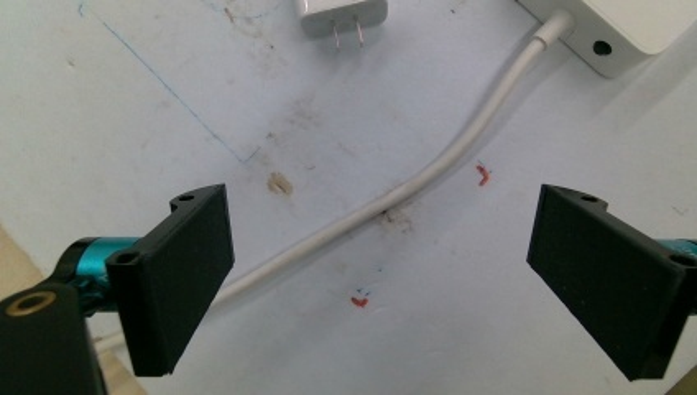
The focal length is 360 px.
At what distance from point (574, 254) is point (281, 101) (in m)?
0.17

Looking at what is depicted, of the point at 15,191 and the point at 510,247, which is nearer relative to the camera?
the point at 510,247

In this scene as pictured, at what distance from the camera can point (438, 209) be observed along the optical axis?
0.20 metres

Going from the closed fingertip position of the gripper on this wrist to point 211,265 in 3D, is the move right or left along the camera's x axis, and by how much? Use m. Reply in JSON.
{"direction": "left", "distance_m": 0.045}

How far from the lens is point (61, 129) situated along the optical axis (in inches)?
8.57

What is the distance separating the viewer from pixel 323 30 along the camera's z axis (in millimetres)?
195

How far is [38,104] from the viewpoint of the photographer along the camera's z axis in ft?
0.72

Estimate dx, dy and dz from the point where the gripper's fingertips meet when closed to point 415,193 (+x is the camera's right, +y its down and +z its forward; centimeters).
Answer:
(2.7, -1.0, 8.3)

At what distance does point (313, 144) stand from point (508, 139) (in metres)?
0.11

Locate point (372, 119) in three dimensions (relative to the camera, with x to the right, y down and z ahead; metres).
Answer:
(0.013, -0.044, 0.202)

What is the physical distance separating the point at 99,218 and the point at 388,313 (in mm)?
181

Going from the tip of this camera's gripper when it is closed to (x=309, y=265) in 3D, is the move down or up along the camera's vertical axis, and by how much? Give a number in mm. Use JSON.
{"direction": "down", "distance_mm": 31}

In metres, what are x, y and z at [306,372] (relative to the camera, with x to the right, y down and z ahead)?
(-0.024, 0.098, 0.199)

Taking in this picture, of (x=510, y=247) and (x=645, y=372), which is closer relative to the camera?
(x=645, y=372)

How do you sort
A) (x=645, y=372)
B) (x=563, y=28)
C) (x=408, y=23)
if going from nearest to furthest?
(x=645, y=372) < (x=563, y=28) < (x=408, y=23)

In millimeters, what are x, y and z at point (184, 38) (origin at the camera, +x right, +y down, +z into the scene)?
(-98, -95, 213)

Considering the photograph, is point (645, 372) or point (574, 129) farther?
point (574, 129)

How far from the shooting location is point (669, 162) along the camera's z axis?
187 mm

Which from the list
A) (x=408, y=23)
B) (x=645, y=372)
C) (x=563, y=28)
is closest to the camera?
(x=645, y=372)

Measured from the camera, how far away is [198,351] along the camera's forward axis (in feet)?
0.67

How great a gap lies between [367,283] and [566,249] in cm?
12.1

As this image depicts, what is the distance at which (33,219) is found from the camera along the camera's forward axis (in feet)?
0.71

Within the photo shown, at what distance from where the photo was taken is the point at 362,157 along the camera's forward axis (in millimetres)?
201

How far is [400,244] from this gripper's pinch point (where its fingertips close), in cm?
8.8

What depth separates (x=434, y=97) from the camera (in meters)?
0.20

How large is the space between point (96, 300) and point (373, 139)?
0.15 meters

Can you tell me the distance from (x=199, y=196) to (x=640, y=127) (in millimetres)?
220
